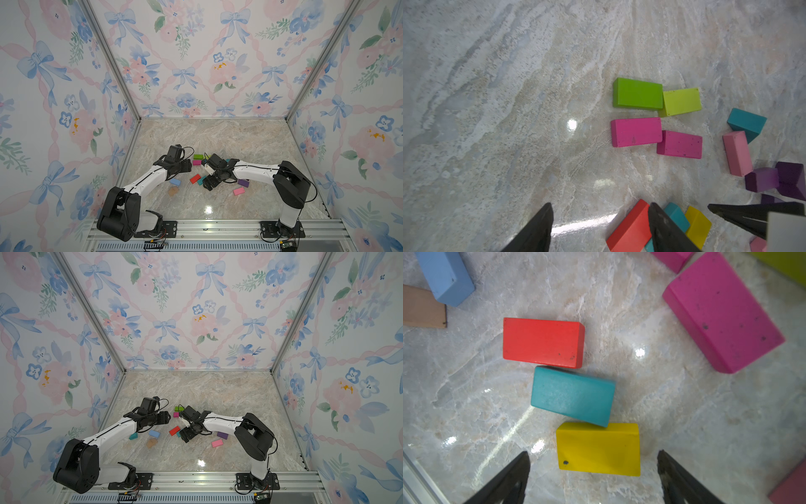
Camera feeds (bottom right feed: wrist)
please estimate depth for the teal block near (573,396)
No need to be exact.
102 mm
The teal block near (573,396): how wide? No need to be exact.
30 mm
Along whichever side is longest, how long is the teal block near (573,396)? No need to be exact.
60 mm
